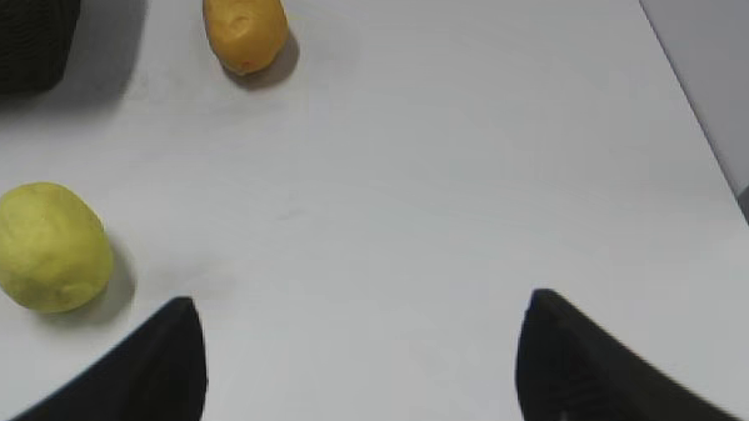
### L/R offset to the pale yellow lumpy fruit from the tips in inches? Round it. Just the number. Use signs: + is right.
-6

